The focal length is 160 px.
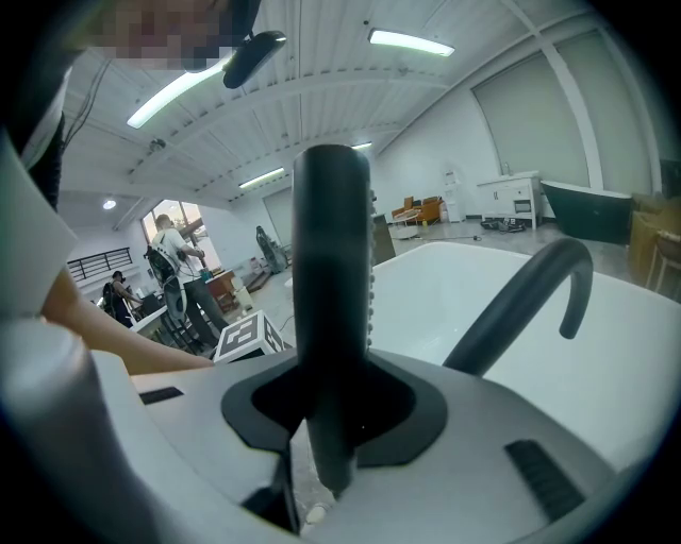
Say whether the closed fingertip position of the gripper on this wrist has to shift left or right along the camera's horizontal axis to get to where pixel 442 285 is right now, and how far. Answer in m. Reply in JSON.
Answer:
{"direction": "right", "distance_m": 0.559}

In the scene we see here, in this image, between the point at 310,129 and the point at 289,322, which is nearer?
the point at 289,322

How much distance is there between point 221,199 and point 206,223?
1376 mm

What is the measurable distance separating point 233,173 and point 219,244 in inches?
120.04

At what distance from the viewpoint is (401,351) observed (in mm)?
832

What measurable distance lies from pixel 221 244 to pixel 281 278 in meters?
3.256

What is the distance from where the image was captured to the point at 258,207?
508.2 cm

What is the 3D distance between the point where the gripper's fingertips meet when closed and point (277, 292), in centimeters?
319.8

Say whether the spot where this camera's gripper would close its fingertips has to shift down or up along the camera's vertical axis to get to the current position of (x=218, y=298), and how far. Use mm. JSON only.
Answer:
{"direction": "down", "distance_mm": 538}

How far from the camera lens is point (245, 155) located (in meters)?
2.667

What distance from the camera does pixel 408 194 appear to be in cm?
459.7

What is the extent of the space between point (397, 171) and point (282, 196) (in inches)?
155.50

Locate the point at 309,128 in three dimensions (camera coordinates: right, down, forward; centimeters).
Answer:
(-64.8, -291.8, 263.0)

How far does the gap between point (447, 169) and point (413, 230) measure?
1.687m

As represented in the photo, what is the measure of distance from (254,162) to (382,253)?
3.668m

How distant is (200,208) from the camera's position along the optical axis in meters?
4.630

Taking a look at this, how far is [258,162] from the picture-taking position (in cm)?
317.5

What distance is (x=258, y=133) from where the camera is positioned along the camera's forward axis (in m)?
2.166

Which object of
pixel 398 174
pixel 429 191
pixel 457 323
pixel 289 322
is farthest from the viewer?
pixel 398 174

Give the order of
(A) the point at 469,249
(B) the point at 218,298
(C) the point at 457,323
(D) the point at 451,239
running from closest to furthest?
(A) the point at 469,249 → (C) the point at 457,323 → (D) the point at 451,239 → (B) the point at 218,298

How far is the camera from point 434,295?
0.822 metres

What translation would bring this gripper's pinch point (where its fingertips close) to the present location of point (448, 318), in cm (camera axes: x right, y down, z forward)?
(60.6, 21.4, 67.5)

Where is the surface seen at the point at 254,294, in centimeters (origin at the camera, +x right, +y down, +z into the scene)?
(-201.2, 57.3, 349.4)

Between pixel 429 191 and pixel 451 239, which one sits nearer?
pixel 451 239

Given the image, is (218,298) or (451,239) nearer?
(451,239)

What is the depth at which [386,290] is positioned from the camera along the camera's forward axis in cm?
81.6

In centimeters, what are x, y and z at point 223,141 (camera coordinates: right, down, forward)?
(-197.3, -217.8, 192.4)
